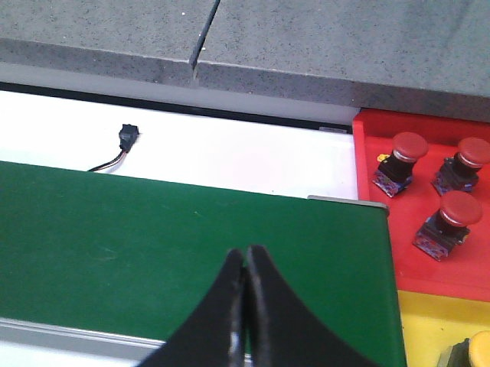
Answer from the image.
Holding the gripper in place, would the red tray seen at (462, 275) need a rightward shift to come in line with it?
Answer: No
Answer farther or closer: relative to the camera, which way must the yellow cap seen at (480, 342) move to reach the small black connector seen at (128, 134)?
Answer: Farther
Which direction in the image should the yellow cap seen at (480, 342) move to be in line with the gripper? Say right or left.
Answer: Left
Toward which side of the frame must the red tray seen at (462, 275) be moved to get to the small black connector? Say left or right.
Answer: Left
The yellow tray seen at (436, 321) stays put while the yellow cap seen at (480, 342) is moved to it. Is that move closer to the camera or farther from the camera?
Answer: Farther
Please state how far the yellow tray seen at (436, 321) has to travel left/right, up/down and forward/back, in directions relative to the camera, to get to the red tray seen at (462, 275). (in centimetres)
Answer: Right by 4 centimetres, up by 4 centimetres and forward by 3 centimetres
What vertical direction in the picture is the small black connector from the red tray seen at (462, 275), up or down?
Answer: Up
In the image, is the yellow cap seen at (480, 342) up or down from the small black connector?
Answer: Down
